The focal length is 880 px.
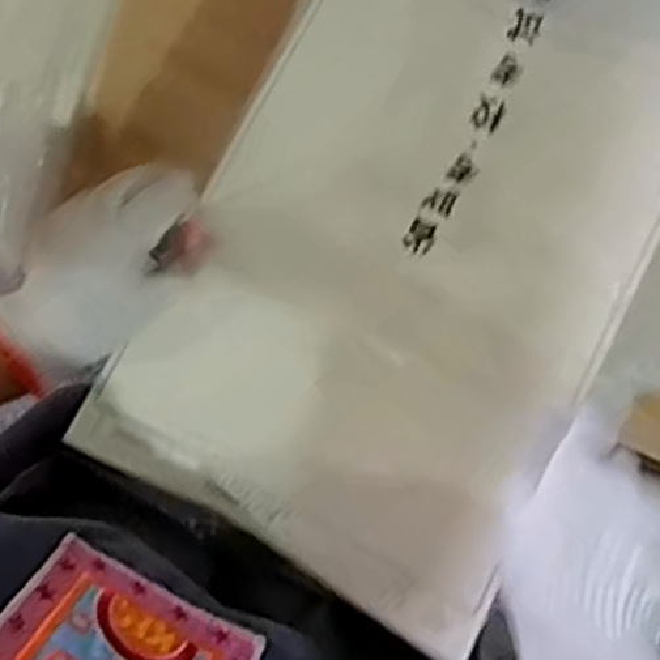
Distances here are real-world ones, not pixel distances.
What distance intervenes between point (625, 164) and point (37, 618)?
1.286 ft

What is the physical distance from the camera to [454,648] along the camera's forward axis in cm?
45.4

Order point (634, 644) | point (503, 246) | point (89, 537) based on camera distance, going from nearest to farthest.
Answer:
point (89, 537) → point (634, 644) → point (503, 246)

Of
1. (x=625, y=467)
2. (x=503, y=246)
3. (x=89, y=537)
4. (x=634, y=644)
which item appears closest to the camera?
(x=89, y=537)

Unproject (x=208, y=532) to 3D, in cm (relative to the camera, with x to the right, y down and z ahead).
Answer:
(-6.5, 10.5, 48.2)

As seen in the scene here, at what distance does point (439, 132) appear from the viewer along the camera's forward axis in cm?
53.3

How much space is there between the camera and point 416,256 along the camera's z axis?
523mm

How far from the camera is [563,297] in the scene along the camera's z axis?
50.9cm

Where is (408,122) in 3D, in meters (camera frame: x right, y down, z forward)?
(0.049, -0.130, 0.535)

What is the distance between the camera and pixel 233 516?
0.528 m

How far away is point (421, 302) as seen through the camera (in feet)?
1.709

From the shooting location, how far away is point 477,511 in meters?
0.472

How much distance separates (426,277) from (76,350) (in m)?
0.204

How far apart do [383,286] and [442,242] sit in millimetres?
44

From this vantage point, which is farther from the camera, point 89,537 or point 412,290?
point 412,290

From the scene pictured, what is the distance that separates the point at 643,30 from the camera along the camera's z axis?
535 millimetres

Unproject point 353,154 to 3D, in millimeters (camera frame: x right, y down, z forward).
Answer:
(14, -109, 535)

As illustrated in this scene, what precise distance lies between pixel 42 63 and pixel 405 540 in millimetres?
329

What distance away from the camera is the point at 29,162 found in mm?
498

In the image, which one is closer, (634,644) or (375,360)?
(634,644)

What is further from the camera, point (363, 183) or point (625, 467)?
point (363, 183)

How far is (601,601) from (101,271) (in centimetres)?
28.8

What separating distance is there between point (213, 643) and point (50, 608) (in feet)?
0.190
